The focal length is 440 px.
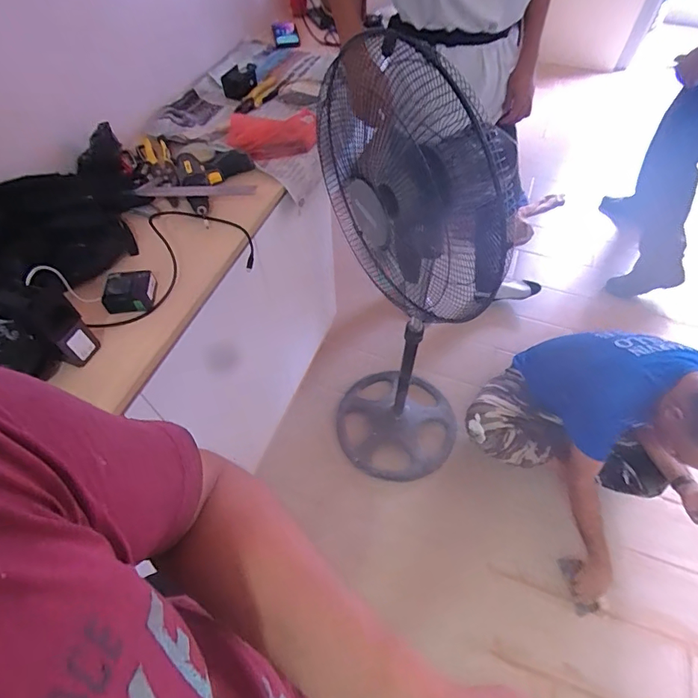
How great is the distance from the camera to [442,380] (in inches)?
72.19

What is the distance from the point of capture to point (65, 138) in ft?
2.853

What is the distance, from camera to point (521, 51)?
3.613 feet

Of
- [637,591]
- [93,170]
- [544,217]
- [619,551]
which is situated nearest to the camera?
[93,170]

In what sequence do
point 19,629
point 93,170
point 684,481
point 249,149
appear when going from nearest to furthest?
point 19,629 → point 93,170 → point 249,149 → point 684,481

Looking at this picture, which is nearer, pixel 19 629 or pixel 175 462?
pixel 19 629

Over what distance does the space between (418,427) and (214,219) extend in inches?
40.38

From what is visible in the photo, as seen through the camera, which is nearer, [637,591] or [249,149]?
[249,149]

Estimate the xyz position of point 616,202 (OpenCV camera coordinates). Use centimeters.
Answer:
(131.4, -71.9, 215.8)

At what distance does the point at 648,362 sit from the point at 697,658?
887mm

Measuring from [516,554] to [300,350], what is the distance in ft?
3.137

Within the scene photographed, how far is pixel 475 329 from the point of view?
1859mm

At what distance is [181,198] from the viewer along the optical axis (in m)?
0.927

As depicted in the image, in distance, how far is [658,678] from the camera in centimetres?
117.5

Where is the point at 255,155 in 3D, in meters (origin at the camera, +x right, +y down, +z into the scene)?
(-0.226, -0.468, 1.063)

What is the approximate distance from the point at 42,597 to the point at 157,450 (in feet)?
0.416

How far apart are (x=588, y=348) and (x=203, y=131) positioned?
1.195 m

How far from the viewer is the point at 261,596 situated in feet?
1.047

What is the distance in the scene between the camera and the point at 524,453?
4.595 ft

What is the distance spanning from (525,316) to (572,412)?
64.2cm

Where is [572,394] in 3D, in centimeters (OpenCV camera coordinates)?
(67.0, 13.8, 131.4)

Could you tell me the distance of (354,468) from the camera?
152.9cm

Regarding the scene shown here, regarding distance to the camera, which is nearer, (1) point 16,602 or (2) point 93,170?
(1) point 16,602
